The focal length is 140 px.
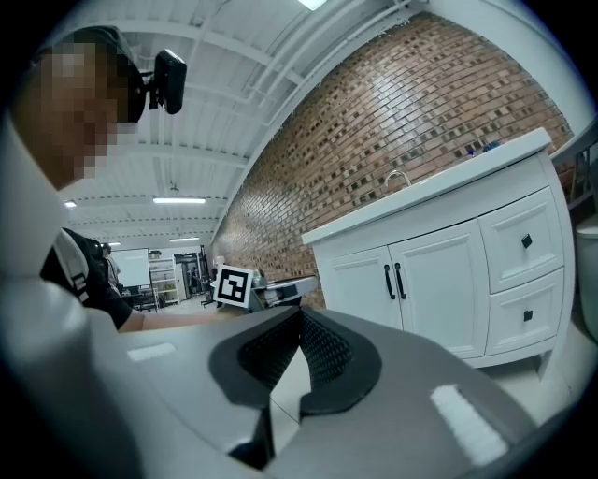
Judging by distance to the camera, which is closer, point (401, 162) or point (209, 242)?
point (401, 162)

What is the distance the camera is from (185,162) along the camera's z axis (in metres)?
1.97

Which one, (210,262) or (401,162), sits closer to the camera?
(401,162)

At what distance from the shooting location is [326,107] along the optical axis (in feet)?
3.42

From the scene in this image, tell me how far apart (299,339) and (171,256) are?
5694mm

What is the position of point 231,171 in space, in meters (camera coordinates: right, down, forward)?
(-1.452, -1.381, 2.631)

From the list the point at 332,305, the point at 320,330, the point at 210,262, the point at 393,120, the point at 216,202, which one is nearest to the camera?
the point at 320,330

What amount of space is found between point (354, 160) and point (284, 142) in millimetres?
1043

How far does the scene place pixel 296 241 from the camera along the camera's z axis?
1.49 metres

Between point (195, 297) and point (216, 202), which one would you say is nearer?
point (216, 202)

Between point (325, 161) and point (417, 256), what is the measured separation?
1.06 m

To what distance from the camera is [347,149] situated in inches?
38.13

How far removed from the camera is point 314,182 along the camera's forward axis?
1249mm

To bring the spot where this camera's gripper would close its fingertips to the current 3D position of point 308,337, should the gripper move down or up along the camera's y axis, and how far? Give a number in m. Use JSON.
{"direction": "down", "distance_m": 0.019}

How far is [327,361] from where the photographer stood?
0.225ft

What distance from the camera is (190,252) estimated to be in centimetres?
411.0

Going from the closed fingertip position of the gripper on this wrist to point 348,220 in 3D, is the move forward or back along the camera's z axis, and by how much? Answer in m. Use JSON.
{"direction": "forward", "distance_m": 0.385}

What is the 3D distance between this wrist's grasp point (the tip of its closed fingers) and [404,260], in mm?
441

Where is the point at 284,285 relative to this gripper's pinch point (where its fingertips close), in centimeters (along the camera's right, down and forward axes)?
(-2.3, 3.7, 14.9)

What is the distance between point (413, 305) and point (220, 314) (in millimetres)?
537

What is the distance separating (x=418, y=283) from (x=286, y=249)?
1378 millimetres

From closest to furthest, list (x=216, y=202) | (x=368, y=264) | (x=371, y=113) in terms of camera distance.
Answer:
1. (x=368, y=264)
2. (x=371, y=113)
3. (x=216, y=202)

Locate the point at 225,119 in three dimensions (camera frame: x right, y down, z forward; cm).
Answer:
(-107.0, -168.9, 152.5)

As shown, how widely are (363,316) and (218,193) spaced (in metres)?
3.89

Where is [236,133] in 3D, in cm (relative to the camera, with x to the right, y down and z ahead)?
(-101.4, -166.1, 183.8)

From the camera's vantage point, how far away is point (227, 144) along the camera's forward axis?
2017mm

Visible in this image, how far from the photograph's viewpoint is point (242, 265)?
2.85 metres
